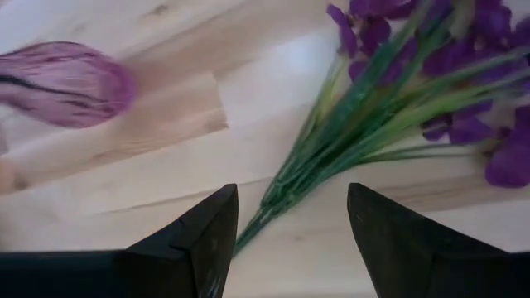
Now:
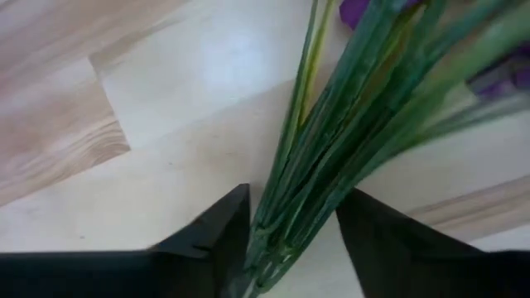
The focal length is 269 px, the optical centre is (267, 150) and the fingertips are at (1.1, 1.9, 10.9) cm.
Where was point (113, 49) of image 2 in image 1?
[226, 69]
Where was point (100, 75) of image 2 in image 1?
[217, 83]
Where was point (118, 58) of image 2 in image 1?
[228, 74]
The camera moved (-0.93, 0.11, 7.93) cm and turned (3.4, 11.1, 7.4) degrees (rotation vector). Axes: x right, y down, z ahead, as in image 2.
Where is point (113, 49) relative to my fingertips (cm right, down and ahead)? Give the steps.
In image 1: (226, 69)
Lens distortion: small
With the camera's turn undone = (226, 69) rotated by (-3.4, -11.1, -7.4) degrees = (162, 92)
Shift in x = 162 − 113 = 49 px
Pixels from centre = 162 − 267 = -105 px
Depth = (focal length × move right − pixels from centre × move ahead) / shift = (269 × (-0.93) − (-105) × 7.93) / 49 = (-250.17 − (-832.65)) / 49 = 582.48 / 49 = 11.9 cm
Right of the camera ≈ -6.9 cm
Down from the camera ≈ -4.6 cm
Offset = (right, down, depth) − fingertips = (-6.9, -4.6, 11.9) − (1.1, 1.9, 10.9) = (-8.0, -6.5, 1.0) cm
Between the fingers? no
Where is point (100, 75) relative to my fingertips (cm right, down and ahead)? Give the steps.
In image 1: (217, 83)
Lens distortion: small
With the camera's turn undone = (217, 83) rotated by (-3.4, -11.1, -7.4) degrees = (154, 107)
Shift in x = 154 − 100 = 54 px
Pixels from centre = 154 − 267 = -113 px
Depth = (focal length × move right − pixels from centre × move ahead) / shift = (269 × (-0.93) − (-113) × 7.93) / 54 = (-250.17 − (-896.09)) / 54 = 645.92 / 54 = 12.0 cm
Right of the camera = (x − centre x) × depth / focal length = (100 − 267) × 12.0 / 269 = -7.4 cm
Down from the camera = (y − centre y) × depth / focal length = (75 − 150) × 12.0 / 269 = -3.3 cm
Offset = (right, down, depth) − fingertips = (-7.4, -3.3, 12.0) − (1.1, 1.9, 10.9) = (-8.5, -5.2, 1.1) cm
Between the fingers? no
